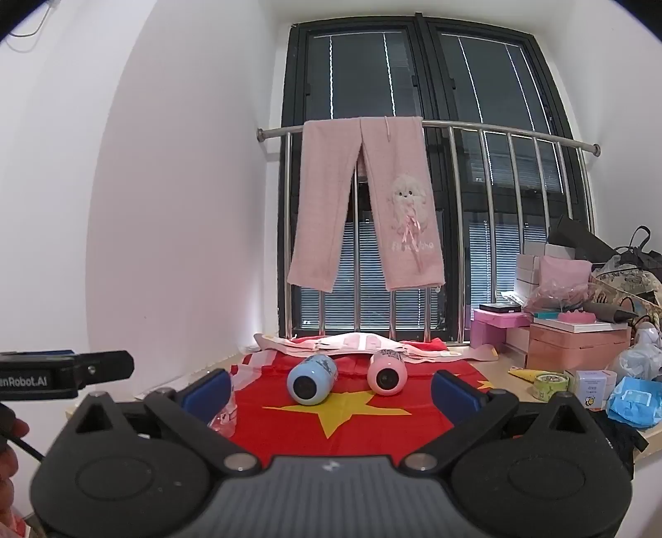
- Which is farther from the spot the photo was taken from, the spot at (433,97) or the spot at (306,412)?
- the spot at (433,97)
- the camera and the spot at (276,236) more than 30 inches apart?
- yes
- What's the distance to the spot at (264,142) from the camera position?
- approx. 47.6 inches
